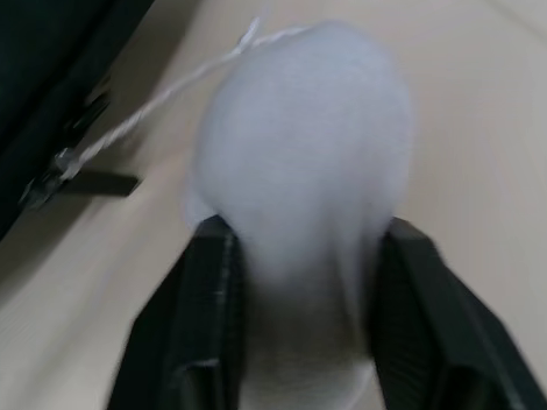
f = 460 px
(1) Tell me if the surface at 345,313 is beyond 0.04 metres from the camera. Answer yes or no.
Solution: yes
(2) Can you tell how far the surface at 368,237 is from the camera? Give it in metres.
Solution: 0.078 metres
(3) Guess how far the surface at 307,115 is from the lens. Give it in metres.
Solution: 0.074 metres
